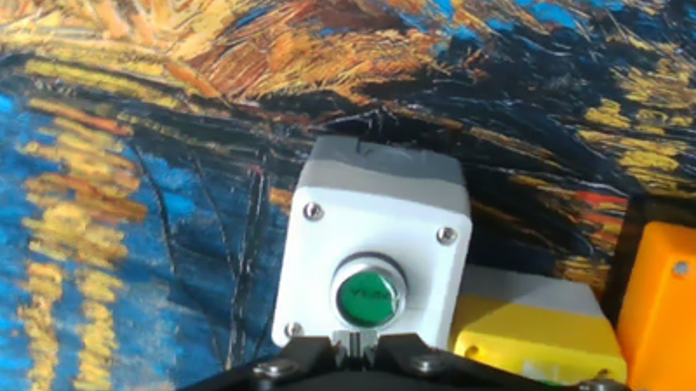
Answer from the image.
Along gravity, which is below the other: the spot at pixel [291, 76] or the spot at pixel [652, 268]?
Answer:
The spot at pixel [291, 76]
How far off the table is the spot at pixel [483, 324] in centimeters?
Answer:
5.3 centimetres
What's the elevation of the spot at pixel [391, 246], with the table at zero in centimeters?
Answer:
6.8 centimetres
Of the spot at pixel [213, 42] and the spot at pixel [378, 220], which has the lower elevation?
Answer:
The spot at pixel [213, 42]
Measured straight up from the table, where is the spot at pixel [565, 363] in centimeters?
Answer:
6.6 centimetres
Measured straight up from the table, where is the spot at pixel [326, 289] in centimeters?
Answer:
7.0 centimetres
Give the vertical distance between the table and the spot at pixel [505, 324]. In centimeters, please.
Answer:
5.1 centimetres
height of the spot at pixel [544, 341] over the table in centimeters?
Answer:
6.0 centimetres
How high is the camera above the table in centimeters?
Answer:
34.8 centimetres
